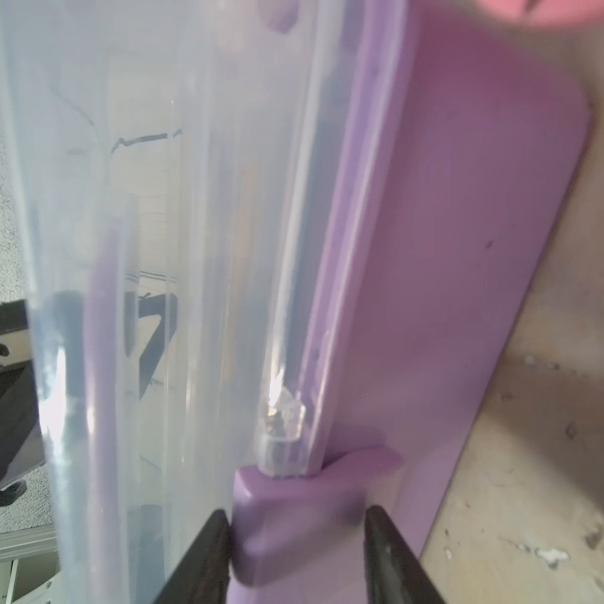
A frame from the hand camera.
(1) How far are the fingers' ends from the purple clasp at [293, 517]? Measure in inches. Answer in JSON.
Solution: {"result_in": 0.6}
